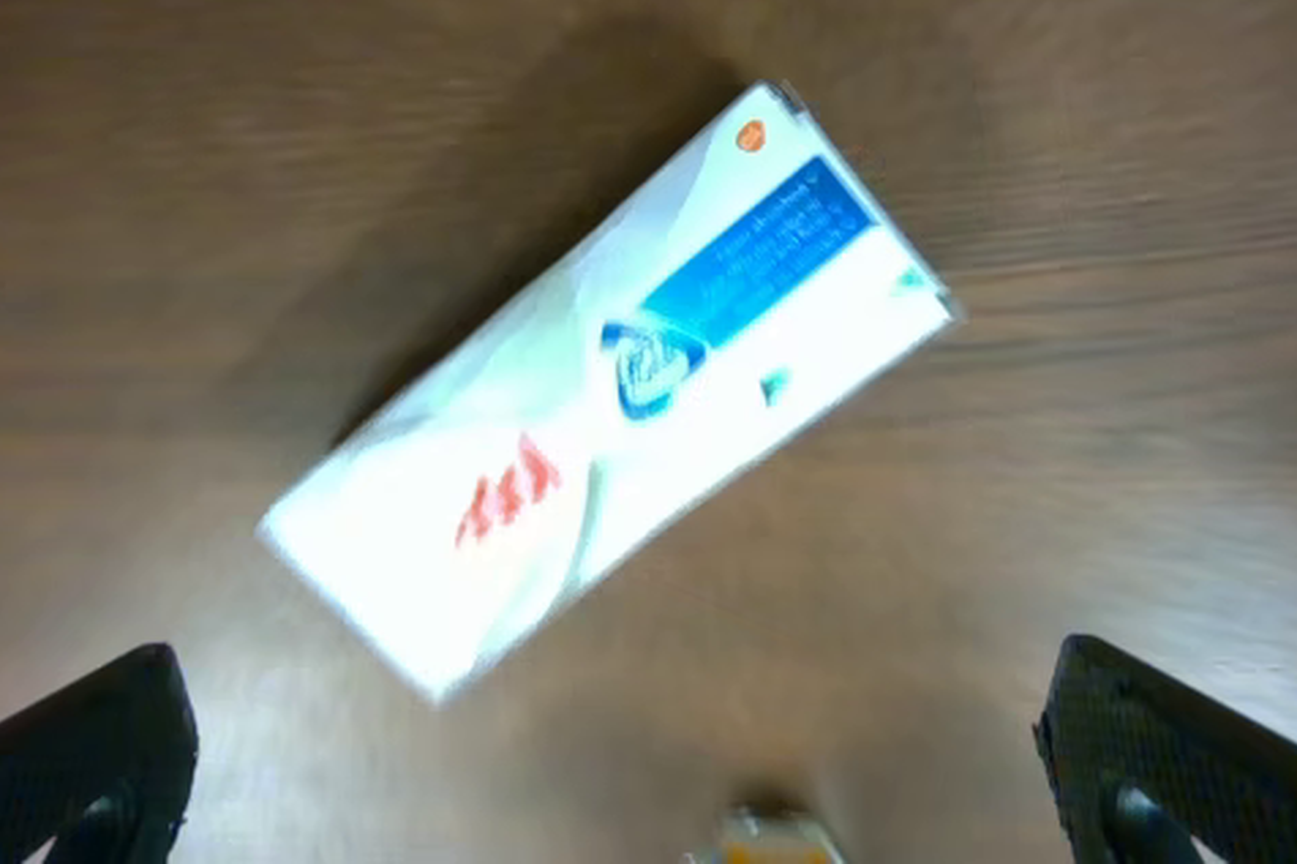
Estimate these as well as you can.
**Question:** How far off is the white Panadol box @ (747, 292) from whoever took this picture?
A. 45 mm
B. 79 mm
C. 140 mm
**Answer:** C. 140 mm

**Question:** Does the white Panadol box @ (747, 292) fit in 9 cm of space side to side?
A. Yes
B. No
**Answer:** A. Yes

